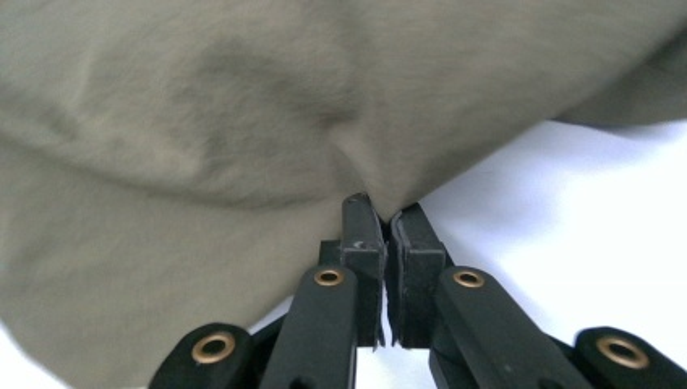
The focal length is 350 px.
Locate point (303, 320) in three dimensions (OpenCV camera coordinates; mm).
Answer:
(-7, 21, 60)

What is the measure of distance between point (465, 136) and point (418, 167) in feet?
0.058

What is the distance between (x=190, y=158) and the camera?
13.9 centimetres

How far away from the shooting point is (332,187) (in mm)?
134

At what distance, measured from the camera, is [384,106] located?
114 millimetres

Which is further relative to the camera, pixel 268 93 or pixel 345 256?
pixel 268 93

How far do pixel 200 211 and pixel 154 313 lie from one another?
41 mm

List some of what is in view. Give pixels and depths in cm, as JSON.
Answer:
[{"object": "olive cloth", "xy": [243, 122], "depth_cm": 13.7}]

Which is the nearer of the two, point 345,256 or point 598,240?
point 345,256

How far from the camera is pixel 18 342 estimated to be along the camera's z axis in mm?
126

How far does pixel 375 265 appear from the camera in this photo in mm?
77

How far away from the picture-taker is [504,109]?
10.5 cm

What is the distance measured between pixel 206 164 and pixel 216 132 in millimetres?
13

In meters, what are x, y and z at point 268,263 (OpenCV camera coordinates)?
(-0.025, 0.023, 0.119)

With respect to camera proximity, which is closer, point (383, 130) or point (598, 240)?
point (383, 130)

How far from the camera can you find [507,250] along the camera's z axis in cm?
13.7

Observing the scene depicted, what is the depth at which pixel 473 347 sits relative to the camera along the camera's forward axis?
0.181 feet

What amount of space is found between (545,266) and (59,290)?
18.7cm
